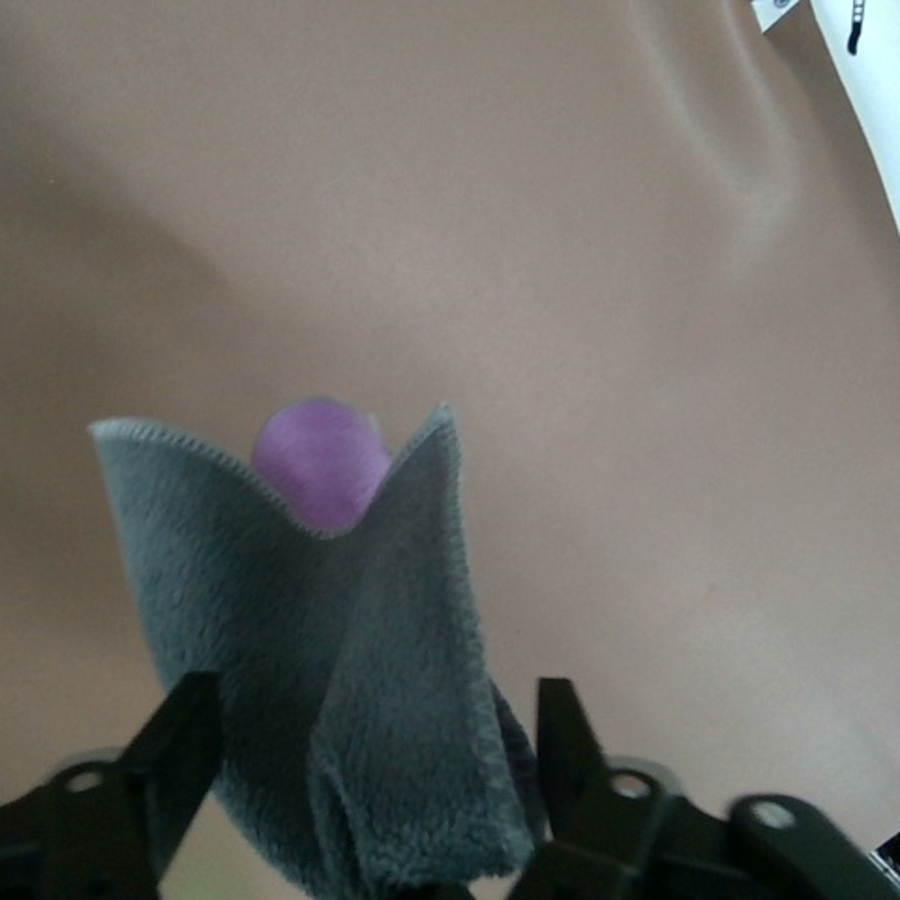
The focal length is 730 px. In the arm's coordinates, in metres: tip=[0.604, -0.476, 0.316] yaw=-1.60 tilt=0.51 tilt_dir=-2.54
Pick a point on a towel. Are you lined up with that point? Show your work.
Towel: at (377, 777)
Going straight down, the gripper lands at: (362, 686)
Gap right in the image ≈ -0.002 m
Gap up in the image ≈ -0.008 m
Image right, in the arm's axes = (cos(yaw), sin(yaw)) = (cos(-1.60), sin(-1.60)) = (-0.029, -1.000)
Image up, in the arm's axes = (-sin(yaw), cos(yaw)) = (1.000, -0.029)
Move = gap right × image right + gap up × image up = -0.002 × (-0.029, -1.000) + (-0.008) × (1.000, -0.029) = (-0.008, 0.002) m
Goal = tip + move = (0.604, -0.476) + (-0.008, 0.002) = (0.596, -0.474) m
Distance to move = √((-0.008)² + 0.002²) = 0.008 m
Lined up (within 0.02 m)? 0.008 < 0.02, so yes
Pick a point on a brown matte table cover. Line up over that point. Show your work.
Brown matte table cover: at (595, 225)
Going straight down, the gripper lands at: (362, 686)
Gap right in the image ≈ 0.239 m
Gap up in the image ≈ 0.040 m
Image right, in the arm's axes = (cos(yaw), sin(yaw)) = (cos(-1.60), sin(-1.60)) = (-0.029, -1.000)
Image up, in the arm's axes = (-sin(yaw), cos(yaw)) = (1.000, -0.029)
Move = gap right × image right + gap up × image up = 0.239 × (-0.029, -1.000) + 0.040 × (1.000, -0.029) = (0.033, -0.240) m
Goal = tip + move = (0.604, -0.476) + (0.033, -0.240) = (0.637, -0.716) m
Distance to move = √(0.033² + (-0.240)²) = 0.242 m
Lined up already (within 0.02 m)? 0.242 ≥ 0.02, so no
